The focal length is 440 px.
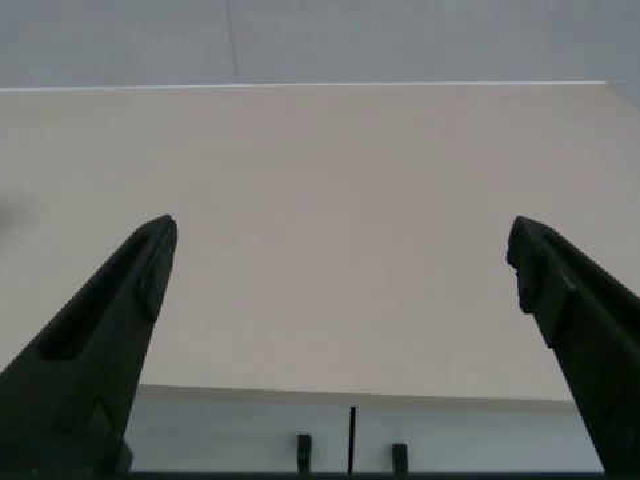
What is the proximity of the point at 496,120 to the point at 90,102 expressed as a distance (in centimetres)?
60.2

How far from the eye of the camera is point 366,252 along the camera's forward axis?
1.332 feet

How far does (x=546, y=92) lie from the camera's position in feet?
2.127

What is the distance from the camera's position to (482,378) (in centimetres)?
31.4

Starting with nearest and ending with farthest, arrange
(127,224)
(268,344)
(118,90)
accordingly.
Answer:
(268,344) → (127,224) → (118,90)

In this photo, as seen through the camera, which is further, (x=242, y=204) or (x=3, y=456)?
(x=242, y=204)

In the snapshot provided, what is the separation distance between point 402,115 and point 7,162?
520 mm

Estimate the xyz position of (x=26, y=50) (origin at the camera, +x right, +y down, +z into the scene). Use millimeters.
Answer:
(-526, -340, 761)

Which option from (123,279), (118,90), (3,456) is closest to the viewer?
(3,456)

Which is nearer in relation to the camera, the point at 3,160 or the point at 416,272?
the point at 416,272

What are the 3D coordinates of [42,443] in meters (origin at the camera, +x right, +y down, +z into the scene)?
(-0.037, 0.027, 0.057)

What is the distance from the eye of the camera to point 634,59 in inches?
29.03

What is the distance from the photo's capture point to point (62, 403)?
0.063 m

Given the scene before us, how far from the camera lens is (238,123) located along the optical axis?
595 millimetres

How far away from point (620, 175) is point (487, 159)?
0.476ft

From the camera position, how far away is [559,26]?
70.6 cm

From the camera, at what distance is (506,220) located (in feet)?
1.426

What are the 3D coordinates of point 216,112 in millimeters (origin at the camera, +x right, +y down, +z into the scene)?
(-149, -183, 620)

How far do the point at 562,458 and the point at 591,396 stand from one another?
0.361m

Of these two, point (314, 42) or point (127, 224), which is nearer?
point (127, 224)

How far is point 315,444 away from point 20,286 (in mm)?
305

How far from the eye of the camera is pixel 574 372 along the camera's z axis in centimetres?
9.1

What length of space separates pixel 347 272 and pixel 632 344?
31.6cm
